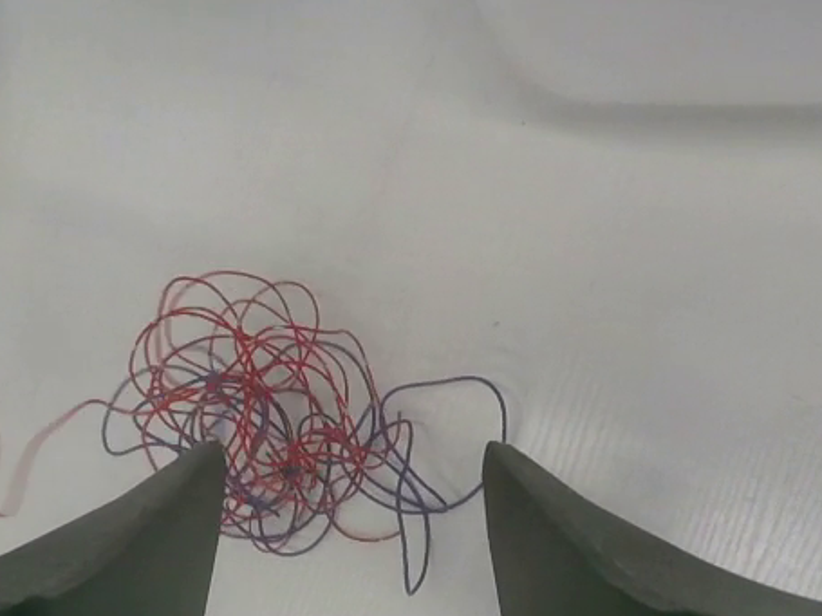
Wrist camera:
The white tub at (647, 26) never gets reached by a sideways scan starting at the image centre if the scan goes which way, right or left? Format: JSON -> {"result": "left"}
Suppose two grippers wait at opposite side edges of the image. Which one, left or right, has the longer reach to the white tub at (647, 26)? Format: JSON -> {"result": "left"}
